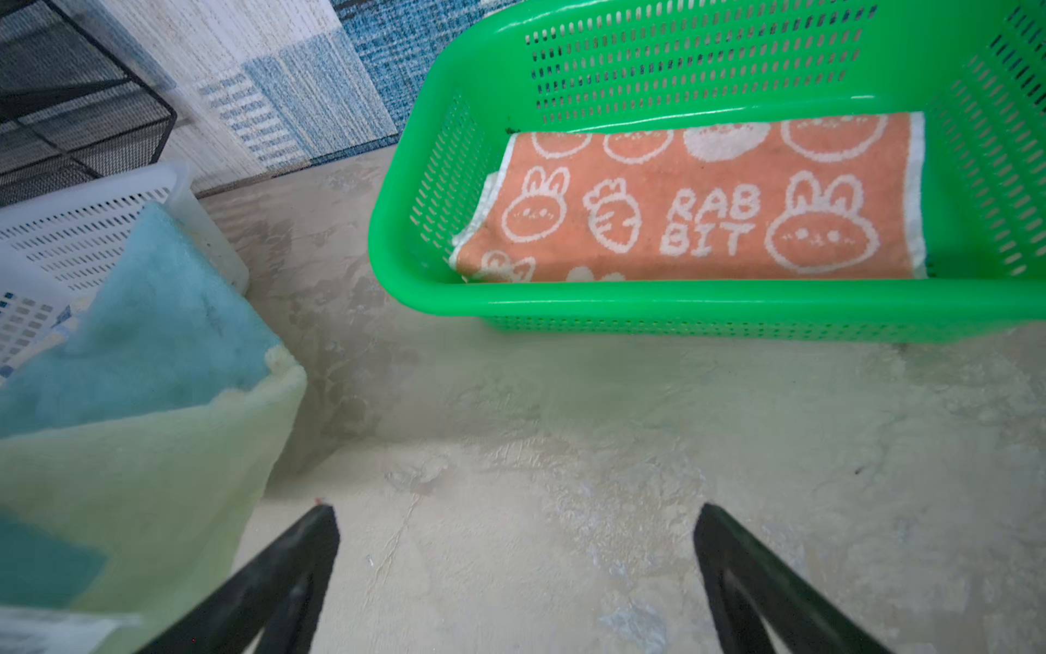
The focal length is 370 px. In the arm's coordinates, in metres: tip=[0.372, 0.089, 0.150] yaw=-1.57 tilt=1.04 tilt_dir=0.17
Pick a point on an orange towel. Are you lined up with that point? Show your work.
Orange towel: at (793, 198)
Where the gripper would land if lowered straight down: (578, 549)
Offset right in the image ≈ 0.150 m
Offset up in the image ≈ 0.168 m
Image right, in the arm's axes = (cos(yaw), sin(yaw)) = (cos(-1.57), sin(-1.57)) = (0.001, -1.000)
Image up, in the arm's axes = (-sin(yaw), cos(yaw)) = (1.000, 0.001)
Move = offset right × image right + offset up × image up = 0.150 × (0.001, -1.000) + 0.168 × (1.000, 0.001) = (0.168, -0.150) m
New position = tip + move = (0.372, 0.089) + (0.168, -0.150) = (0.540, -0.061) m
Distance to move = √(0.168² + (-0.150)²) = 0.225 m
Lined up (within 0.02 m)? 0.225 ≥ 0.02, so no
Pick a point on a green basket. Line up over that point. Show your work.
Green basket: at (739, 60)
Where the gripper would land if lowered straight down: (578, 549)
Offset right in the image ≈ 0.159 m
Offset up in the image ≈ 0.305 m
Image right, in the arm's axes = (cos(yaw), sin(yaw)) = (cos(-1.57), sin(-1.57)) = (0.001, -1.000)
Image up, in the arm's axes = (-sin(yaw), cos(yaw)) = (1.000, 0.001)
Move = offset right × image right + offset up × image up = 0.159 × (0.001, -1.000) + 0.305 × (1.000, 0.001) = (0.305, -0.159) m
New position = tip + move = (0.372, 0.089) + (0.305, -0.159) = (0.677, -0.070) m
Distance to move = √(0.305² + (-0.159)²) = 0.344 m
Already lined up (within 0.02 m)? 0.344 ≥ 0.02, so no
